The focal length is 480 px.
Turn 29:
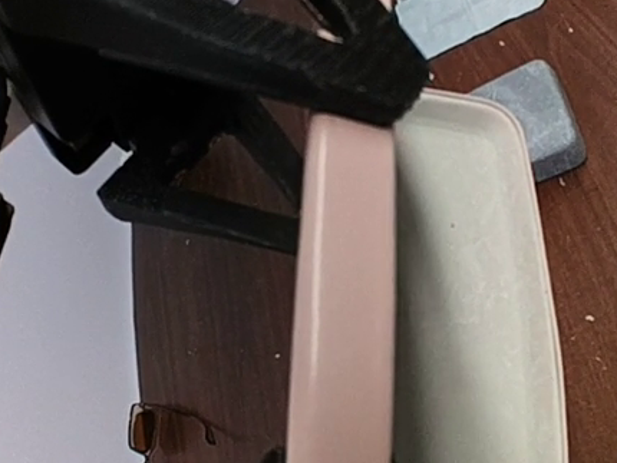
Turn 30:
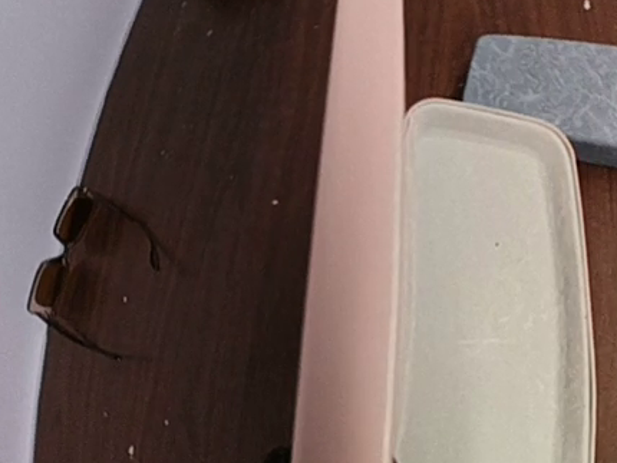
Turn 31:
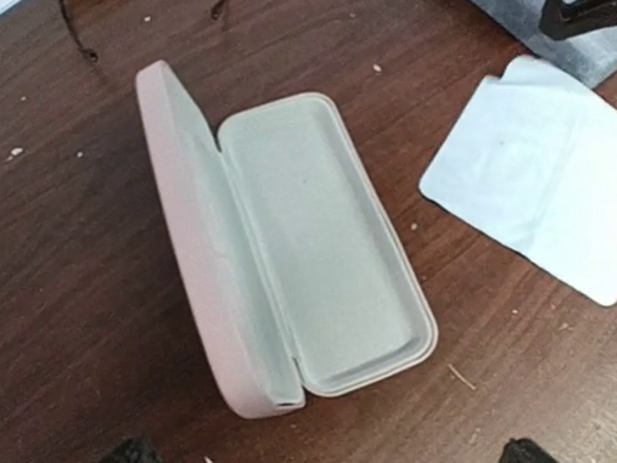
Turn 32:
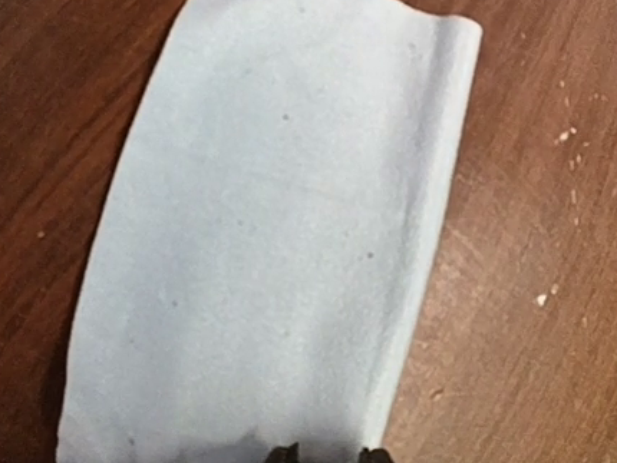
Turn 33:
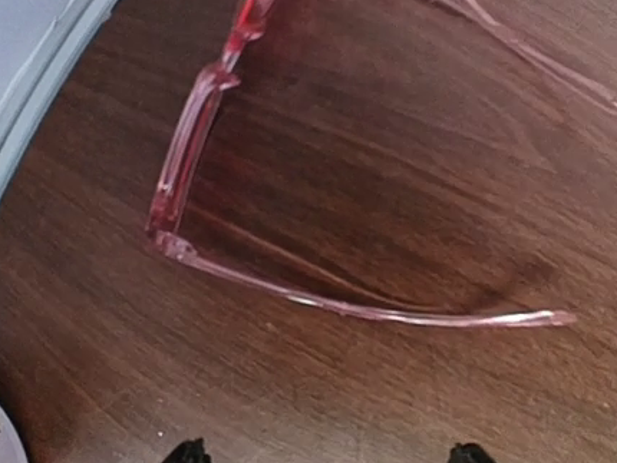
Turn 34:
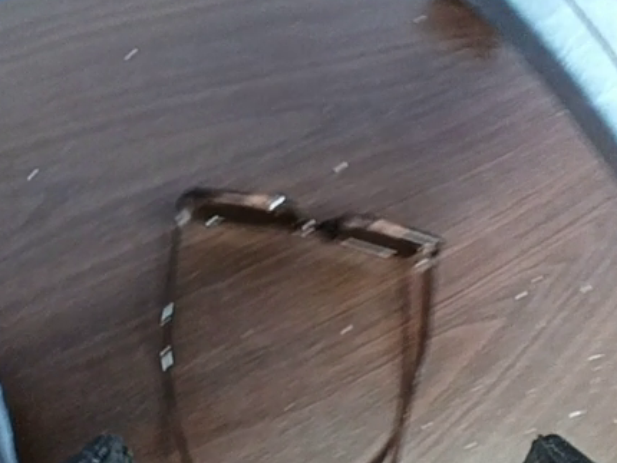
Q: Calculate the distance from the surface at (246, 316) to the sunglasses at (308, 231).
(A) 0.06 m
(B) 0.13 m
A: (A)
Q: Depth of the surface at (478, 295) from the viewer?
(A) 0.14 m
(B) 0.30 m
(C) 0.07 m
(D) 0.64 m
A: (B)
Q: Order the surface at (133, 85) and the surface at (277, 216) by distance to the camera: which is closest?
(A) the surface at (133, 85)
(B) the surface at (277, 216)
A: (B)
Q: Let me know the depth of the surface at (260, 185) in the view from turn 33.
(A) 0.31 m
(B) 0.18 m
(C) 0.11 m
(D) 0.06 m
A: (B)
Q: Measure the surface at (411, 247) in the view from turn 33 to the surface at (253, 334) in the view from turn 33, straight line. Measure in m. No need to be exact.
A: 0.07 m
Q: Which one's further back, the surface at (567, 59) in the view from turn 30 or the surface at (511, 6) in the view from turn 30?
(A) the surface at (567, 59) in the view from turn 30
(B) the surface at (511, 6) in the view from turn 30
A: (B)
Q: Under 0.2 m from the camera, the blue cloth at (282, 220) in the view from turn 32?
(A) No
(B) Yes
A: (B)
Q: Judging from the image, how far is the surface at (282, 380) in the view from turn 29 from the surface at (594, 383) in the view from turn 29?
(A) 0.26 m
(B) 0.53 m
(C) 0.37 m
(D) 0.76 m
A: (A)
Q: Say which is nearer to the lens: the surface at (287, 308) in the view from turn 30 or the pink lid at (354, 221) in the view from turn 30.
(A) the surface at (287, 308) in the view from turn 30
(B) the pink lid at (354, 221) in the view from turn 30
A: (B)
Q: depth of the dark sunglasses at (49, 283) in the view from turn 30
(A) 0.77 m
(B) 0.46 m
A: (B)
